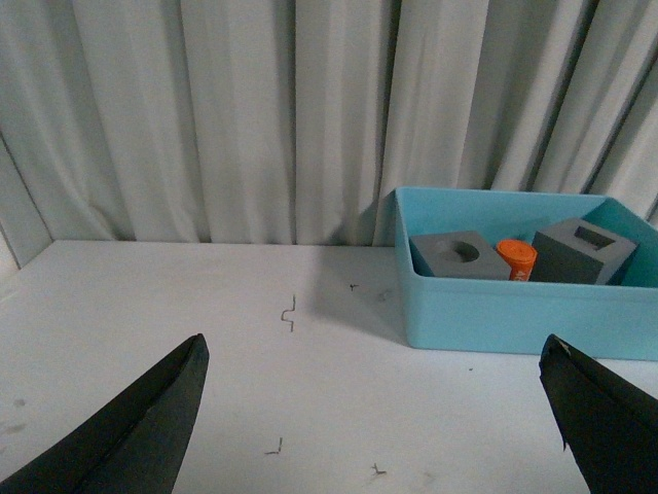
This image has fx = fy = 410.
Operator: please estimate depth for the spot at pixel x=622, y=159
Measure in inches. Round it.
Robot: 22 in
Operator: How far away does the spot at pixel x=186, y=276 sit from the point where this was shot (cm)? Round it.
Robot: 58 cm
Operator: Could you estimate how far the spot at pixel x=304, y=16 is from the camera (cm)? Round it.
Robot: 47 cm
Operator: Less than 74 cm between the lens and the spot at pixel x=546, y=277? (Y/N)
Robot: Y
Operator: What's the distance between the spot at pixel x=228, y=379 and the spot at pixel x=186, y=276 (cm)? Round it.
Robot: 20 cm
